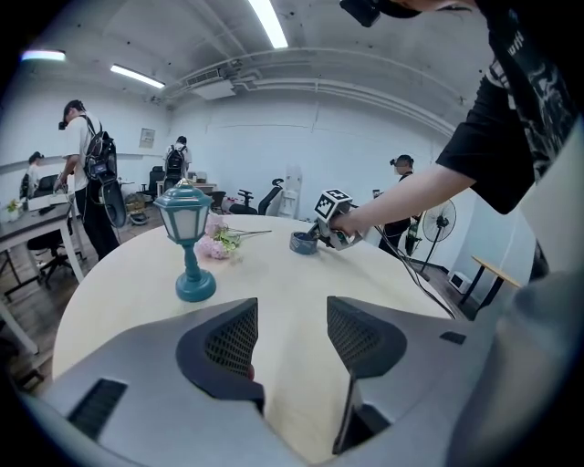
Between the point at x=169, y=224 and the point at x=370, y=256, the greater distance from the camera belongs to the point at x=370, y=256.
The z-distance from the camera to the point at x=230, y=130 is 2.65 m.
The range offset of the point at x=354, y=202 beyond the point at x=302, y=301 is 2.27 m.
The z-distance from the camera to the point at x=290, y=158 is 2.58 m.
